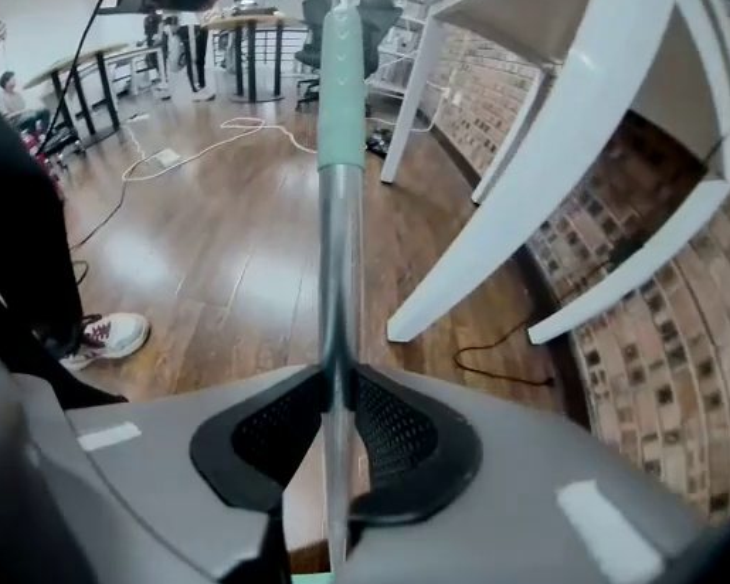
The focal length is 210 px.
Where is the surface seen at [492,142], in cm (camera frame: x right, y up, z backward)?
(70.4, 75.7, -89.5)

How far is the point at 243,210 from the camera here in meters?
0.627

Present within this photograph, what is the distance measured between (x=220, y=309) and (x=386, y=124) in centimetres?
180.3

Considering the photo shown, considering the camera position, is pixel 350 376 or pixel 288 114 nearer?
pixel 350 376

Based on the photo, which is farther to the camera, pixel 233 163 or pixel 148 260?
pixel 233 163

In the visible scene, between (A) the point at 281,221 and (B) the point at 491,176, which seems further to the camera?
(B) the point at 491,176

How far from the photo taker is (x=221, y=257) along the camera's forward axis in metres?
0.525

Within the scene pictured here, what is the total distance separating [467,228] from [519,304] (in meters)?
0.615

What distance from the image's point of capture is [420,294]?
1.270 feet

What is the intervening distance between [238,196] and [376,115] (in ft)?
5.202

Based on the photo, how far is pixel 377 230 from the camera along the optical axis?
720mm

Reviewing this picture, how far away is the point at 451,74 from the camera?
115.2 cm

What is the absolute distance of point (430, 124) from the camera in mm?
1568

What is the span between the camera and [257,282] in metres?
0.519

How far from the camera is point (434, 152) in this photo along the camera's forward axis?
1277mm

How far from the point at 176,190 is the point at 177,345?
2.140ft

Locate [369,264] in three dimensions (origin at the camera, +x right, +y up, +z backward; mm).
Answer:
(14, 82, -635)

